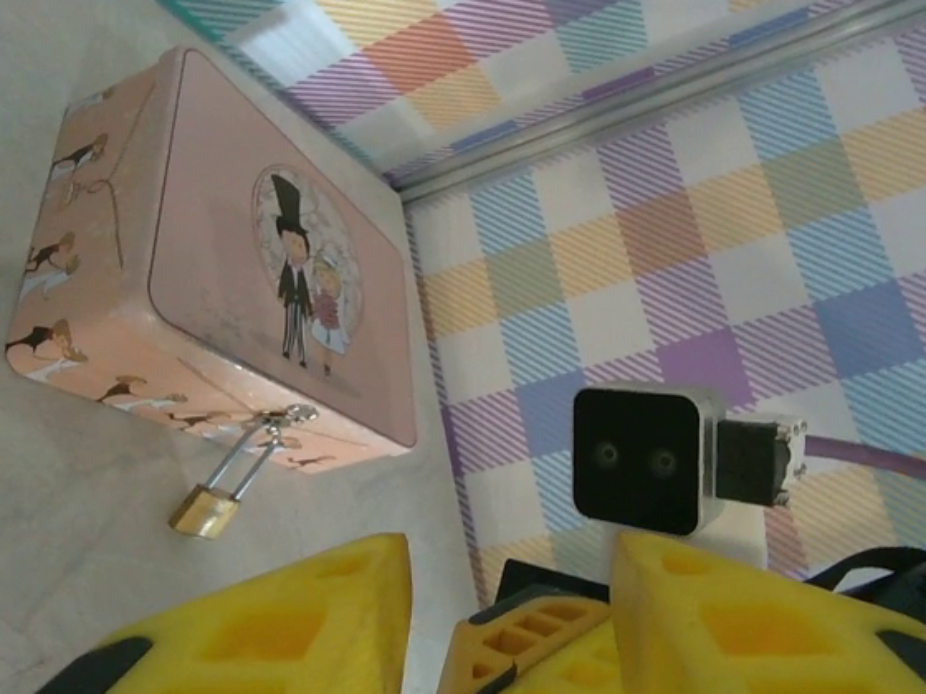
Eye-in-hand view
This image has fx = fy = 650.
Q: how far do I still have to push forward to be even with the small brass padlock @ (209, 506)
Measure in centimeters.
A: 20.7 centimeters
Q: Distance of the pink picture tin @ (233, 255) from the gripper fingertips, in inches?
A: 11.4 inches
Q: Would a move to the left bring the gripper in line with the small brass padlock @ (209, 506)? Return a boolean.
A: true
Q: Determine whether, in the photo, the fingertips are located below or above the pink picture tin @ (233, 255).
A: below
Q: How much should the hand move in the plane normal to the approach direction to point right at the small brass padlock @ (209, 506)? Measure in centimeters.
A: left by 16.3 centimeters and down by 17.4 centimeters
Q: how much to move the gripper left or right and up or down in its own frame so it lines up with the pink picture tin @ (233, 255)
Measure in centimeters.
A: left by 14.1 centimeters and down by 4.4 centimeters
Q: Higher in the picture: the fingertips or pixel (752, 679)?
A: the fingertips
